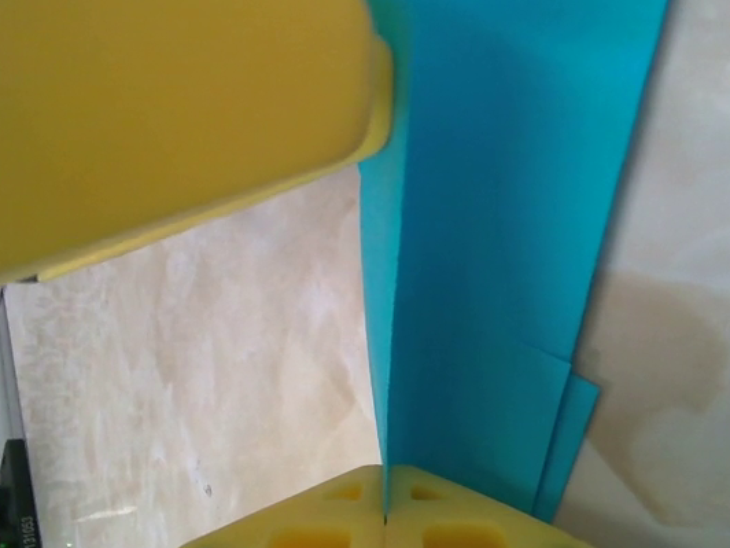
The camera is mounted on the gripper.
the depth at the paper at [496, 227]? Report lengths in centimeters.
The camera is 8.6 cm from the paper at [496, 227].

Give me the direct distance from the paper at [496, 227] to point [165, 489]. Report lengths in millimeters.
Close to 160 mm.

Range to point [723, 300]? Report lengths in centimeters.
6.6 cm.

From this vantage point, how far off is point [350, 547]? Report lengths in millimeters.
About 65 mm from the camera.

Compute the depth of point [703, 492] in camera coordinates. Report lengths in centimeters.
6.5 cm.

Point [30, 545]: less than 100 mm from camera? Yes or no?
no

